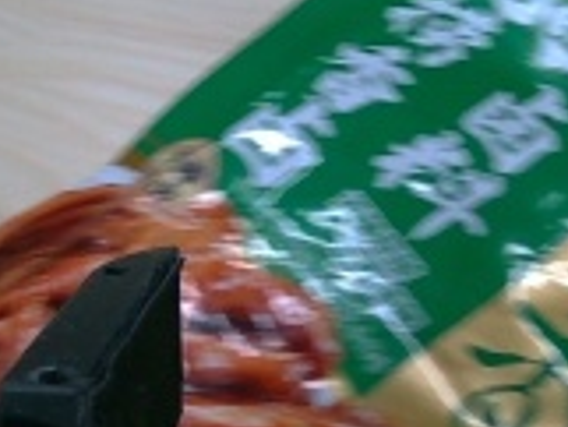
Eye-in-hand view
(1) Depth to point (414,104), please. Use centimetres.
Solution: 19.4 centimetres
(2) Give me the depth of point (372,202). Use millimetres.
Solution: 184 millimetres
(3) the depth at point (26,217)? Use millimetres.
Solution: 214 millimetres
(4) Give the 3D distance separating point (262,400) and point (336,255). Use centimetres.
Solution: 3.8 centimetres
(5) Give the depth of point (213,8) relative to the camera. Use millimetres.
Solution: 236 millimetres
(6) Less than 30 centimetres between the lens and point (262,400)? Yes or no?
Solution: yes
